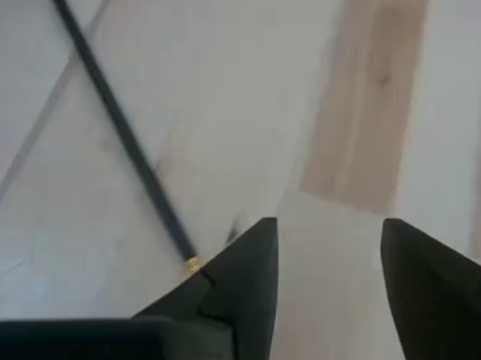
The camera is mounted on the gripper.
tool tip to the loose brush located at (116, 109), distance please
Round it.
4in
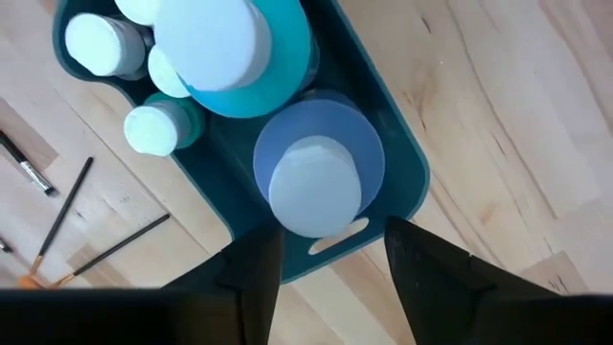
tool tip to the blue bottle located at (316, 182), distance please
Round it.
1in
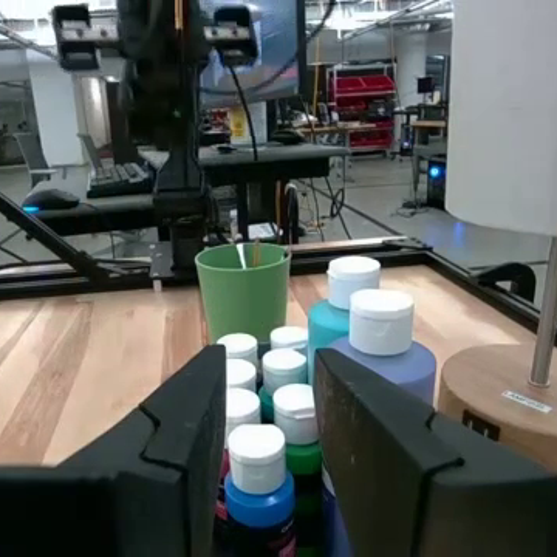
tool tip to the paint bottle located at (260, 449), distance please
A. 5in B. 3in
A. 5in
